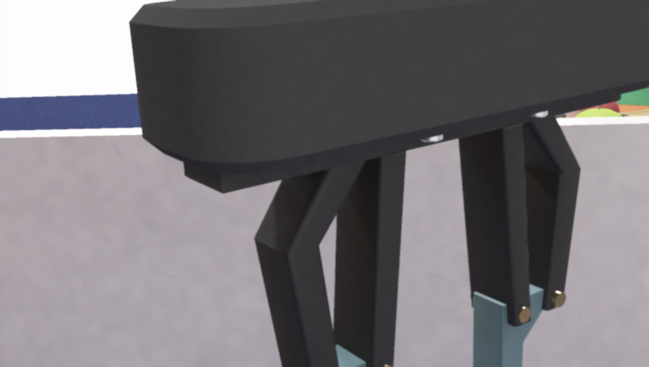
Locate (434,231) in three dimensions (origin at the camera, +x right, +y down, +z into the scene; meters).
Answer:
(0.076, 0.033, 0.545)

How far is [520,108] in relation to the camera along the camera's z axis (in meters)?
0.177

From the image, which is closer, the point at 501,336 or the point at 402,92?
the point at 402,92

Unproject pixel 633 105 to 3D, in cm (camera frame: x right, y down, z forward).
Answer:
(45.1, -11.5, 114.8)

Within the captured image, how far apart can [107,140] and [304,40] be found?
17.73 inches

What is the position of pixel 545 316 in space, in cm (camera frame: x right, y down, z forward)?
(15.5, 9.4, 55.2)

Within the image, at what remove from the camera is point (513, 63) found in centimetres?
17.2

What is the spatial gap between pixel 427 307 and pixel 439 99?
1.374 feet

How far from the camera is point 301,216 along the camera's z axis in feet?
0.557

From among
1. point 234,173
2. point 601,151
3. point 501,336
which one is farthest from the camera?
point 601,151

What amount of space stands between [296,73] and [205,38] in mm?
17

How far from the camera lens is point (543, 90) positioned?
0.179 m

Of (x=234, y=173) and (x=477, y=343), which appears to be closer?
(x=234, y=173)

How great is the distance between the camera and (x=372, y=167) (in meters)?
0.179

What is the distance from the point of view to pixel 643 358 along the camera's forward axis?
1.803 ft

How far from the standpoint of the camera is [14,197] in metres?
0.589

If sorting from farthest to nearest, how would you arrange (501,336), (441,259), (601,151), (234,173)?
(441,259)
(601,151)
(501,336)
(234,173)

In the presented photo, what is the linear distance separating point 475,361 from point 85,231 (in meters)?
0.422

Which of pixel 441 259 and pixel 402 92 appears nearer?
pixel 402 92

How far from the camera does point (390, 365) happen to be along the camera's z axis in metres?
0.191

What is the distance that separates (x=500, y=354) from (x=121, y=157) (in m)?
0.402

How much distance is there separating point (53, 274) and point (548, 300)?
18.42 inches

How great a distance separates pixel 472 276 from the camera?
0.738ft
